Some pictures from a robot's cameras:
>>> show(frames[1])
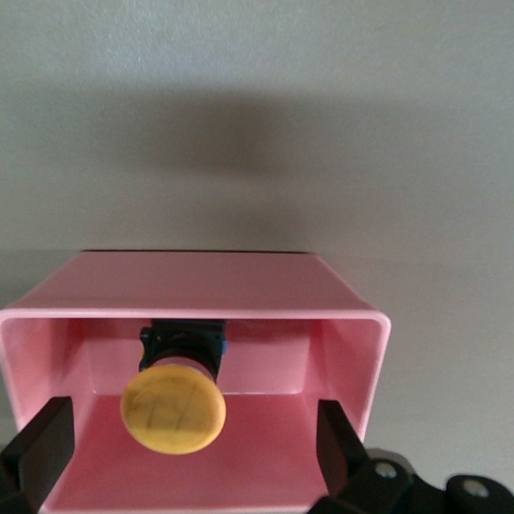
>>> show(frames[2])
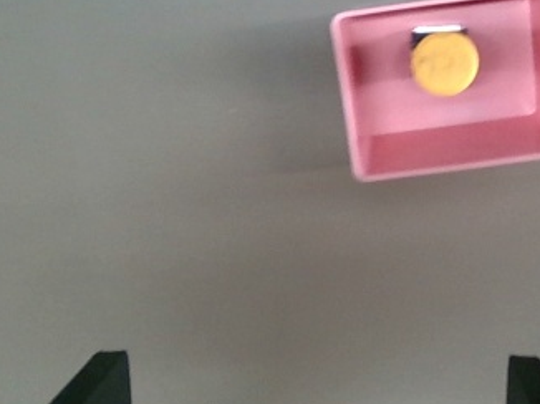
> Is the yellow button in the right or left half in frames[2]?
right
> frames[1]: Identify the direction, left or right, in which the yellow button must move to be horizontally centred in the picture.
right
